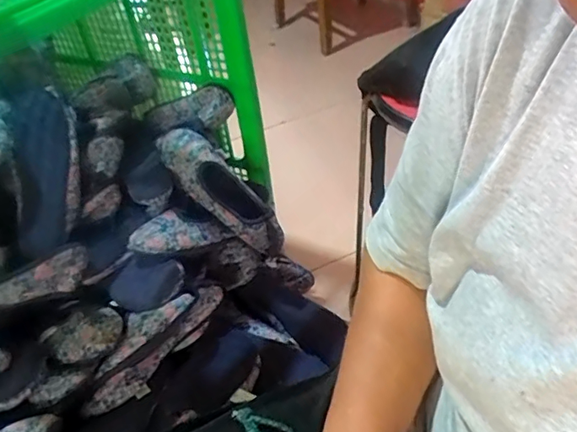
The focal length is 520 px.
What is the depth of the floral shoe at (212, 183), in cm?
88.1
